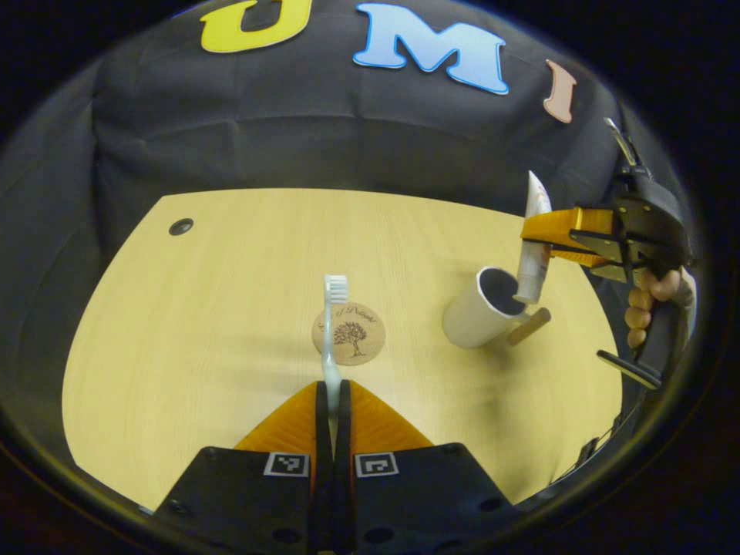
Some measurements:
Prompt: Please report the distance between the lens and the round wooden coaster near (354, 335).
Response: I'd say 32.5 centimetres.

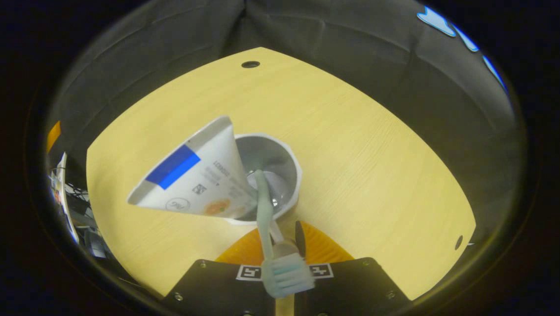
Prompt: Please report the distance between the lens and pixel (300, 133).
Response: I'd say 25.4 centimetres.

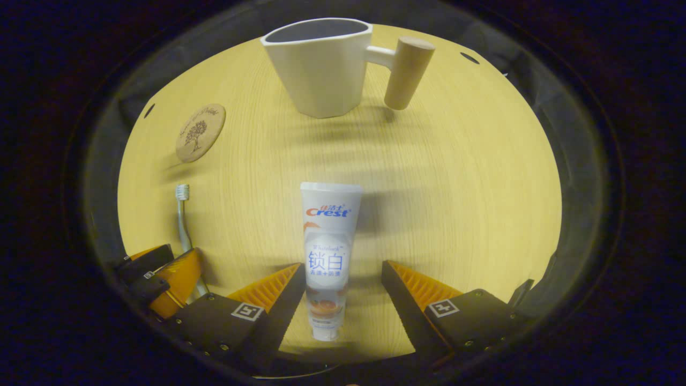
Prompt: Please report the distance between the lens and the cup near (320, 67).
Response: I'd say 6.7 centimetres.

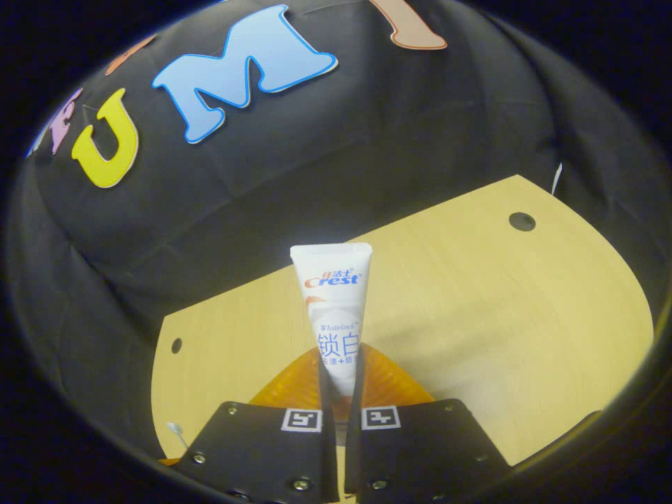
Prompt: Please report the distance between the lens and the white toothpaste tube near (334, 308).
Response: I'd say 10.6 centimetres.

